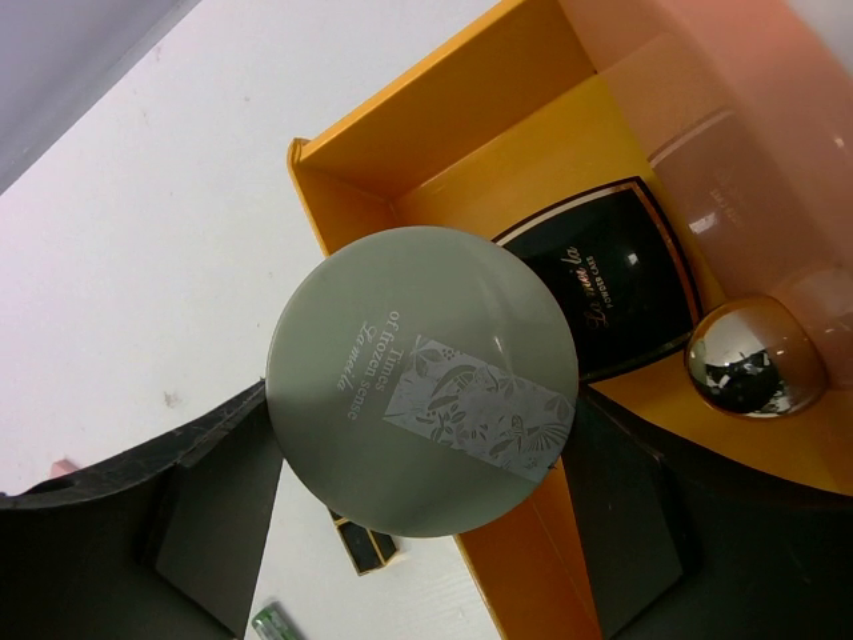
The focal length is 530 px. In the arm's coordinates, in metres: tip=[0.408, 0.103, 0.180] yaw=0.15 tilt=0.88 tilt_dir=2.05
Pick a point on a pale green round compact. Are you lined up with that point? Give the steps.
Pale green round compact: at (421, 367)
Going straight down, the gripper lands at: (422, 391)
Offset right in the image ≈ 0.012 m
Offset up in the image ≈ 0.010 m
Image right, in the arm's axes = (cos(yaw), sin(yaw)) = (cos(0.15), sin(0.15)) = (0.989, 0.149)
Image up, in the arm's axes = (-sin(yaw), cos(yaw)) = (-0.149, 0.989)
Move = offset right × image right + offset up × image up = 0.012 × (0.989, 0.149) + 0.010 × (-0.149, 0.989) = (0.010, 0.012) m
Goal = tip + move = (0.408, 0.103) + (0.010, 0.012) = (0.418, 0.115) m
Distance to move = √(0.010² + 0.012²) = 0.016 m
Lined up (within 0.02 m)? 0.016 < 0.02, so yes
